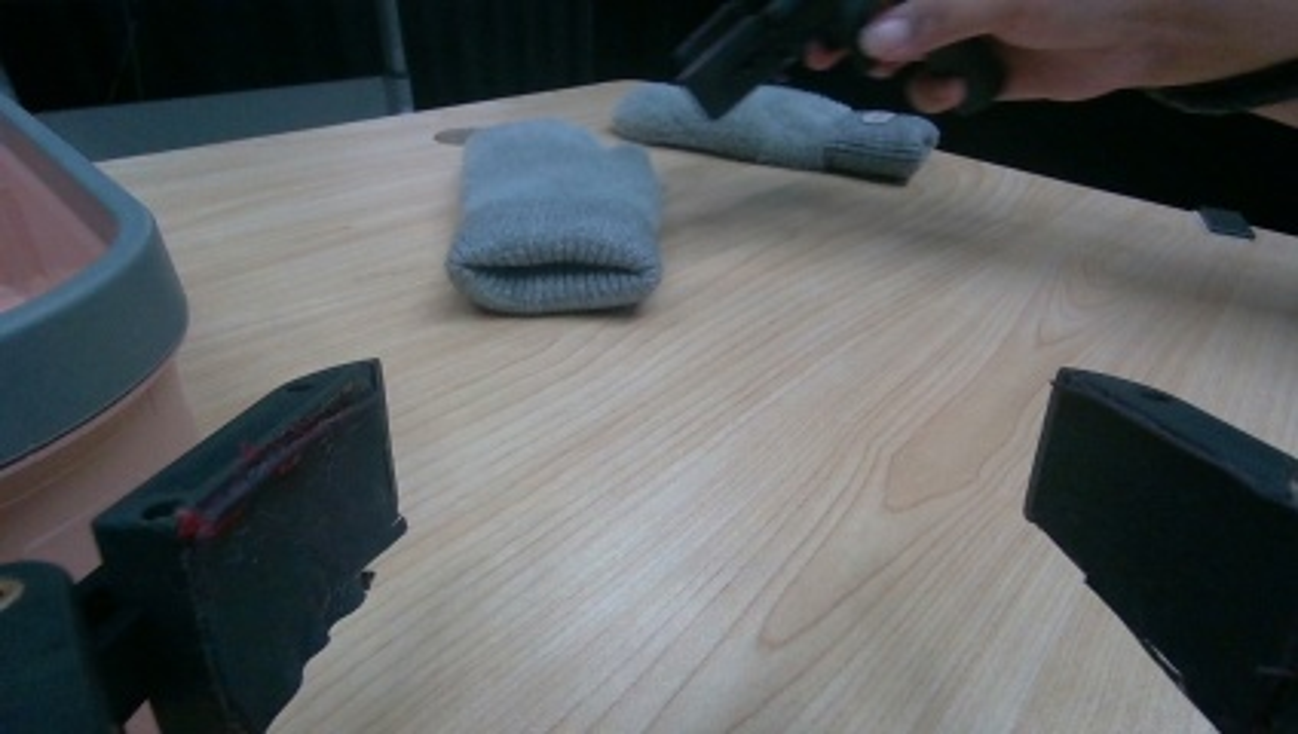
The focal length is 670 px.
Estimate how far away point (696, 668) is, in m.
0.14
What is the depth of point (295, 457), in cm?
7.2
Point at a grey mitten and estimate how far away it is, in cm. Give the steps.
Position in the image: (561, 197)
Edge pixels: (463, 217), (659, 217)
Apparent size = 659 - 463 = 196 px
Actual size ≈ 8.2 cm
Distance = focal length · actual size / apparent size = 670 · 8.2 / 196 = 28.0 cm
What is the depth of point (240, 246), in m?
0.31
